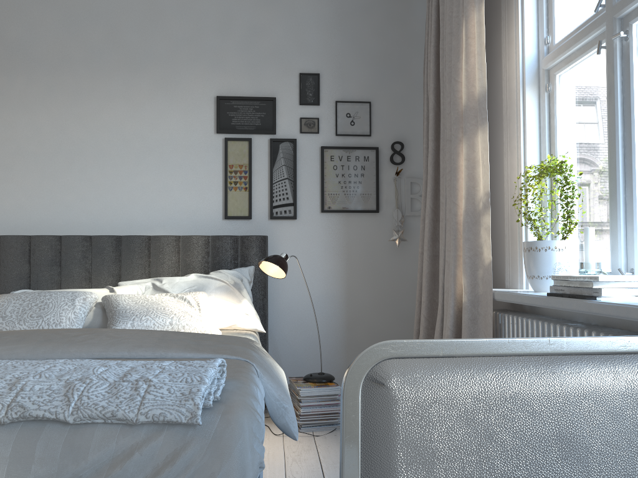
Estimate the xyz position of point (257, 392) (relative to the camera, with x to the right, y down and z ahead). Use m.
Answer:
(-0.19, 0.45, 1.72)

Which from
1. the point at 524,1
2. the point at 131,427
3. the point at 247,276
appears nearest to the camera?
the point at 131,427

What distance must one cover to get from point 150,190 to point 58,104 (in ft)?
2.45

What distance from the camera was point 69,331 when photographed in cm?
211

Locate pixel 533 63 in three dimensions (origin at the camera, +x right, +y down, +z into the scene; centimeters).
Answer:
(99, -86, 254)

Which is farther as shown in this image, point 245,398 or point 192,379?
point 245,398

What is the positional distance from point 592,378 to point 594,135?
2030mm

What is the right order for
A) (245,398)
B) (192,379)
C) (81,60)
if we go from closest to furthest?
(192,379), (245,398), (81,60)

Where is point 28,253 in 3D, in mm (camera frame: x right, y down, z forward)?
(-1649, 25, 3134)

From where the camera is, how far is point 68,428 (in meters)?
1.20

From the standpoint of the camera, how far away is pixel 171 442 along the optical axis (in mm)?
1212

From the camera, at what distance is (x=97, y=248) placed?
3.17 metres

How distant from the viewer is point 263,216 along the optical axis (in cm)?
342

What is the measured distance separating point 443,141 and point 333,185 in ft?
2.60

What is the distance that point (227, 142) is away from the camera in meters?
3.41

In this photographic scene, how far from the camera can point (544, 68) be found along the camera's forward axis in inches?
98.5

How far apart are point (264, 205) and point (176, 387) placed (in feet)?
7.27

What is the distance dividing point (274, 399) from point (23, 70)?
2.65m

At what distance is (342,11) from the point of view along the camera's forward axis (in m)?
3.51

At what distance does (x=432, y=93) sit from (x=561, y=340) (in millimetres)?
2779

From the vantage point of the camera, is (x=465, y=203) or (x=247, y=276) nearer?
(x=465, y=203)

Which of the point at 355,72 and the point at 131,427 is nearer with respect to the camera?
the point at 131,427

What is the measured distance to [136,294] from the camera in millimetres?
2966
